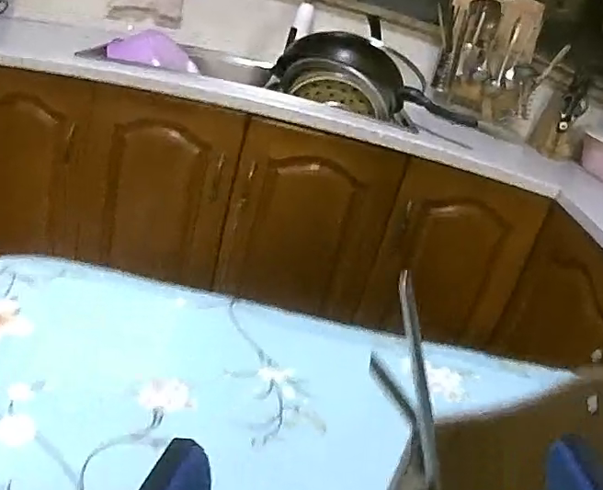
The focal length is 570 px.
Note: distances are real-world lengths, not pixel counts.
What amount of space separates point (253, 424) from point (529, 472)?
0.702 ft

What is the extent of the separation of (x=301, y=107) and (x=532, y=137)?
2.593ft

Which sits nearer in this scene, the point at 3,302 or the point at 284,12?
the point at 3,302

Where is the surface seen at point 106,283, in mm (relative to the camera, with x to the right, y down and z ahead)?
(-176, 32, 488)

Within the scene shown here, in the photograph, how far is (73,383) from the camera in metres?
0.368

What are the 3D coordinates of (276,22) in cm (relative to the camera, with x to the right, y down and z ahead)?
(-8.7, -64.8, 156.8)

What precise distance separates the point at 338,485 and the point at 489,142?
4.092 ft

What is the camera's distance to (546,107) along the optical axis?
1504mm

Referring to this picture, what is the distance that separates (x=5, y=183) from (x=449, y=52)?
3.815ft

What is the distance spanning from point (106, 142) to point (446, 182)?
745 millimetres

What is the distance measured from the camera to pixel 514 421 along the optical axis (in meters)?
0.204

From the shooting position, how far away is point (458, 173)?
1.189 m

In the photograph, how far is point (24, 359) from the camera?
0.374 metres

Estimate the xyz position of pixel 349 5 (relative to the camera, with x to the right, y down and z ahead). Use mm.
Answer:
(119, -681, 1509)

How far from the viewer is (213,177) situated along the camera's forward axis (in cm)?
120.6

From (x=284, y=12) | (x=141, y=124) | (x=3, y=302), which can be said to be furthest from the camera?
(x=284, y=12)

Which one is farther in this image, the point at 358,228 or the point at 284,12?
the point at 284,12

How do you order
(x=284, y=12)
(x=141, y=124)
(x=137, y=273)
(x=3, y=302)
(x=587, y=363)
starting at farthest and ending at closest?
(x=284, y=12)
(x=137, y=273)
(x=141, y=124)
(x=587, y=363)
(x=3, y=302)

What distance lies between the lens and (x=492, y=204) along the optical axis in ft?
3.986

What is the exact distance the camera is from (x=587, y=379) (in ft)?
0.648

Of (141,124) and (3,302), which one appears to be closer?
(3,302)

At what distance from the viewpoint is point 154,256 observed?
1.285 metres

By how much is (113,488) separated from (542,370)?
424mm
